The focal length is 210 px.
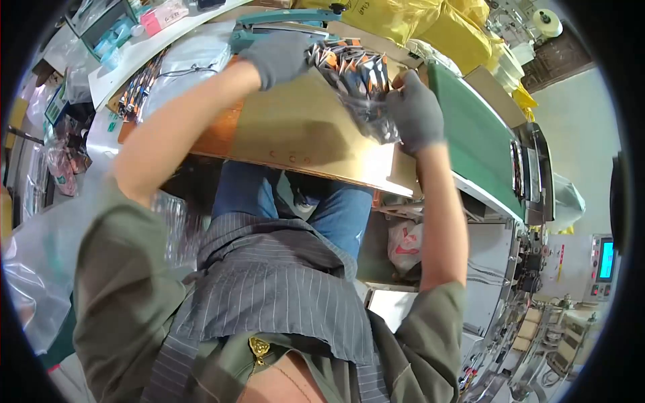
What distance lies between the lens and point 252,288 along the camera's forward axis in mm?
190

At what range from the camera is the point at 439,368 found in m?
0.13

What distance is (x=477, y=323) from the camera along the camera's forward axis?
0.88 m

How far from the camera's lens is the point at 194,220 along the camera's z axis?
719 mm

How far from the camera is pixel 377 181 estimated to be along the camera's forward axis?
0.51 m

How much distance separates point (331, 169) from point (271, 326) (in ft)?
1.32

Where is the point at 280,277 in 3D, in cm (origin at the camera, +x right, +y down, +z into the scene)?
(-3.5, 8.0, 21.2)

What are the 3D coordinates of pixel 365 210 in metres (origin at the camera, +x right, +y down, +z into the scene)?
(0.141, 0.019, 0.537)

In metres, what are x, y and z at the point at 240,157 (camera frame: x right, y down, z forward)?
(-0.171, -0.110, 0.460)

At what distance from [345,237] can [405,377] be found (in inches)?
15.14

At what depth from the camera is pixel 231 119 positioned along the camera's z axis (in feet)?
1.47

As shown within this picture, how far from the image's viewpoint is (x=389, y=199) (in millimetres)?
950

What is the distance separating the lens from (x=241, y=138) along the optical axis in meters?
0.45

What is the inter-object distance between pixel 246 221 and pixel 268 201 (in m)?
0.09

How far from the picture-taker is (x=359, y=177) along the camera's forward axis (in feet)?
1.69
